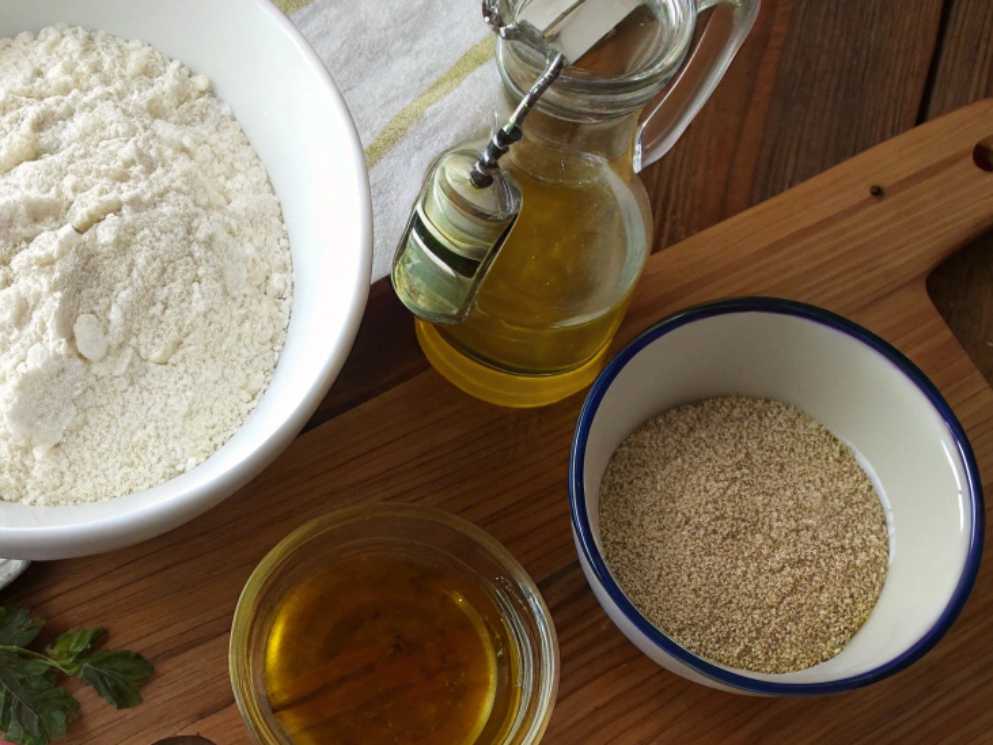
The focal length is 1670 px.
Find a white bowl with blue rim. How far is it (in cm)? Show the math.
Location: (853, 415)
Edge pixels: (628, 345), (967, 593)
Apparent size = √((967 − 628)² + (593 − 345)²) = 420 px
Physical size ≈ 16.1 cm
Distance = focal length × physical size / apparent size = 1670 × 16.1 / 420 = 64.0 cm
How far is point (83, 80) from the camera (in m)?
0.63
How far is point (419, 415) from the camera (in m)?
0.68
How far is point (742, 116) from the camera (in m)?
0.71
